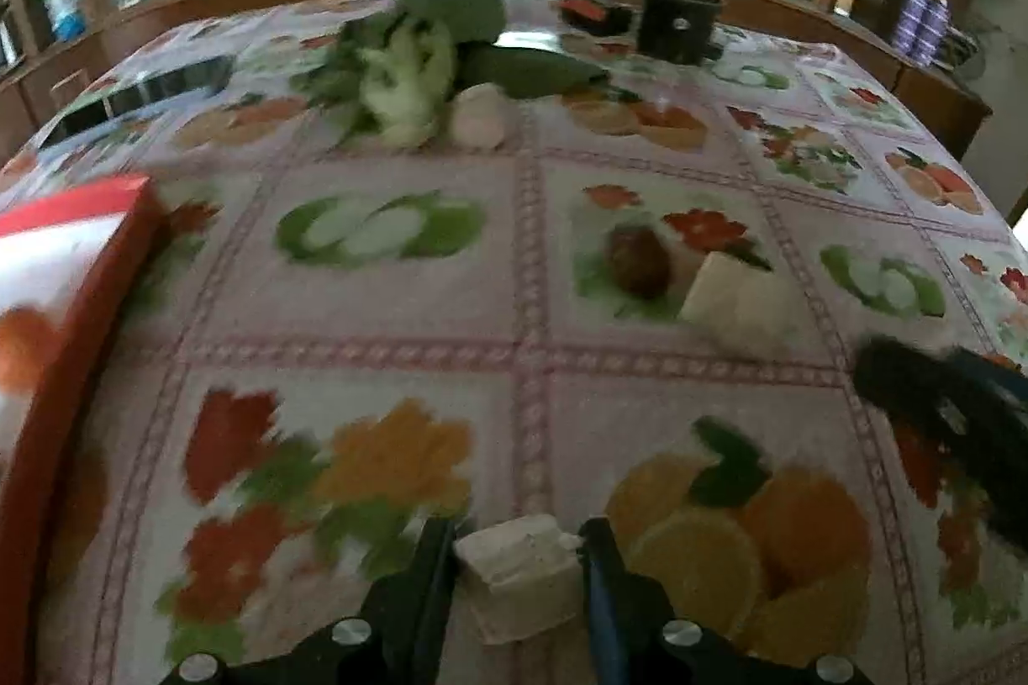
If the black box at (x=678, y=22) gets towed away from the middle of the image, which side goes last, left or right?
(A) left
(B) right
A

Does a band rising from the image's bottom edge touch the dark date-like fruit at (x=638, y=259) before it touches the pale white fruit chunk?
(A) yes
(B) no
B

